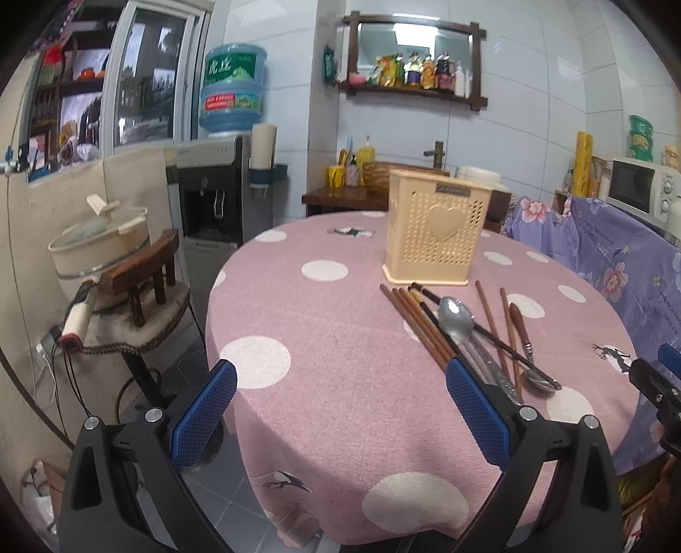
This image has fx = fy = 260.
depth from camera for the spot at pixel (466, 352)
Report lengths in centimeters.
24.4 cm
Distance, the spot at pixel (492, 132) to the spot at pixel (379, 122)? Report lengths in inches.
24.1 in
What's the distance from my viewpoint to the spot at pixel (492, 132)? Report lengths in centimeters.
102.8 cm
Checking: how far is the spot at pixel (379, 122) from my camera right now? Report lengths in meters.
1.173 m
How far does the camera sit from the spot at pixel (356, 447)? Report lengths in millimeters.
156 mm
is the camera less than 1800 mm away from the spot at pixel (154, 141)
yes
